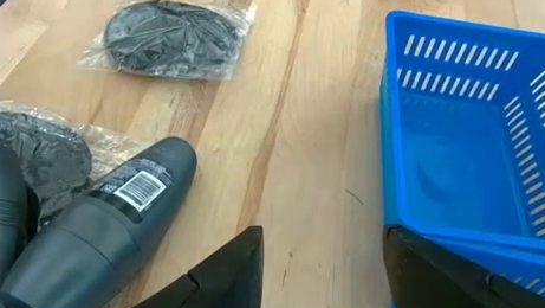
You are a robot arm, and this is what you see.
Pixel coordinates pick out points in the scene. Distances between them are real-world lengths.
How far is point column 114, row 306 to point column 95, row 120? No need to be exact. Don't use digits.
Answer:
Twelve centimetres.
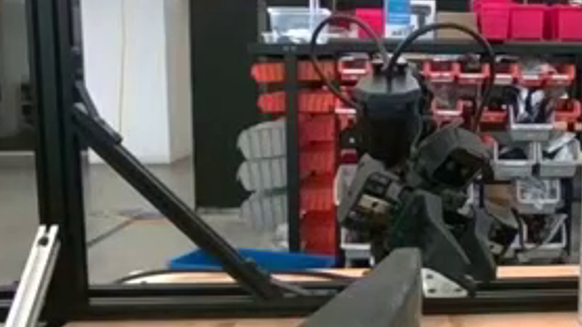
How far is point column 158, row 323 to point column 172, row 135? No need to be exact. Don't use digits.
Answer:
Four hundred ninety-two centimetres.
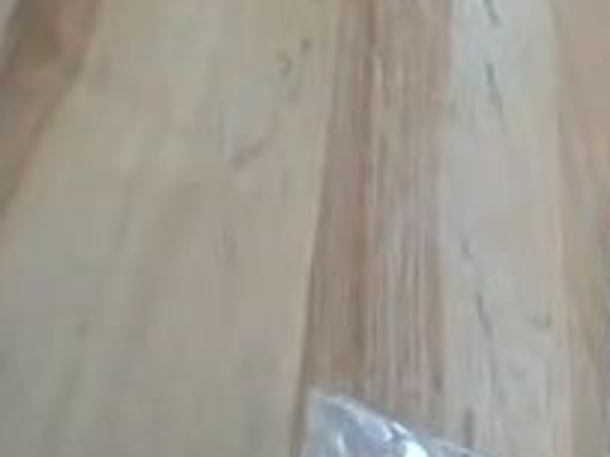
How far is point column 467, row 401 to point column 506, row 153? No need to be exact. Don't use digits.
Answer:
Five centimetres.
